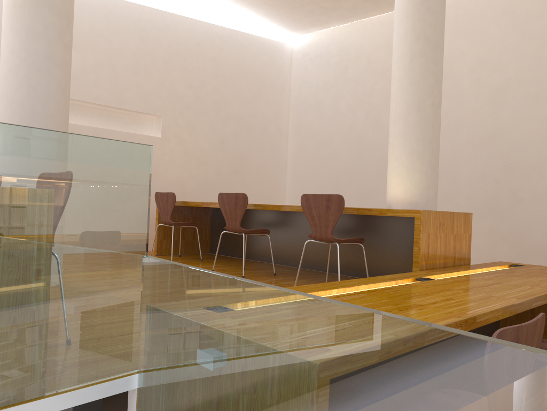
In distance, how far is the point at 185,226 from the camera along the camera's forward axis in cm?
494

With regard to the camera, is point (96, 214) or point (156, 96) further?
point (156, 96)

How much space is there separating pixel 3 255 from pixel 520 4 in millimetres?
5481

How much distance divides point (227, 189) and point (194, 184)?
56cm

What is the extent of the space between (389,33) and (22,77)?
4.62m

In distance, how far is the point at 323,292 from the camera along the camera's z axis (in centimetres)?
205

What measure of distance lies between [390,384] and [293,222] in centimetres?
392

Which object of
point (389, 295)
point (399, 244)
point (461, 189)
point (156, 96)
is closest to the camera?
point (389, 295)

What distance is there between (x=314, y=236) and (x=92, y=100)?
3.23 m

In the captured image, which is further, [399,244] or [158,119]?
[158,119]

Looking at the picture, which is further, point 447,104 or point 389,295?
point 447,104

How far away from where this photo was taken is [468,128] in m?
5.35

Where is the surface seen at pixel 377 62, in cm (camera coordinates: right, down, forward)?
(137, -187, 624)

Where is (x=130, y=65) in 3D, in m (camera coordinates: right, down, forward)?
(-1.66, -1.62, 5.49)

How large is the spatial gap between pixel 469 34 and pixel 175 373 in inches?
208

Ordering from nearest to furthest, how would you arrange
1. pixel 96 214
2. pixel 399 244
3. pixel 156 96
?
pixel 96 214 < pixel 399 244 < pixel 156 96

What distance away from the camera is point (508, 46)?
5.07m

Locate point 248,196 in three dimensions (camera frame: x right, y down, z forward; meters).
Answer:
(-0.36, -0.13, 6.82)

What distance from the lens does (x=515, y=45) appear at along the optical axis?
5.02 m

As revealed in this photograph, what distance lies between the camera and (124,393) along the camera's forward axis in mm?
2359

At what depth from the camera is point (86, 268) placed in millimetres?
1454

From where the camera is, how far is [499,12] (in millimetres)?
5151

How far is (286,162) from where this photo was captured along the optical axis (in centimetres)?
735
